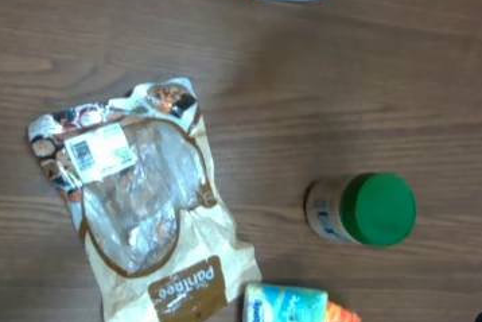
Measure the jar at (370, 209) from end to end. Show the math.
Actual size ≈ 9.9 cm
Edges: (306, 209), (415, 209)
Apparent size = 415 − 306 = 109 px
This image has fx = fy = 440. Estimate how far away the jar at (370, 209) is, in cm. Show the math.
Distance = focal length × actual size ÷ apparent size = 440 × 9.9 ÷ 109 = 40.0 cm
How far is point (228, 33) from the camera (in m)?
0.439
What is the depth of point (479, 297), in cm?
51.8
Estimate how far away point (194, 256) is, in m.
0.387
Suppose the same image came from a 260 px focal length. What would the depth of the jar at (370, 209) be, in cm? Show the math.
Distance = focal length × actual size ÷ apparent size = 260 × 9.9 ÷ 109 = 23.6 cm
